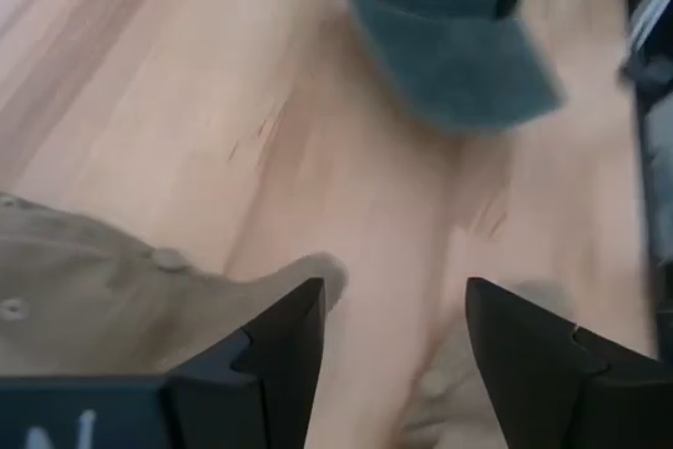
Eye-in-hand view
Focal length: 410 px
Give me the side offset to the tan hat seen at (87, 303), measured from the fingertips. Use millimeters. 120mm left
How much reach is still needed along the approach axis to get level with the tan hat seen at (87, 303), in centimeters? approx. 4.4cm
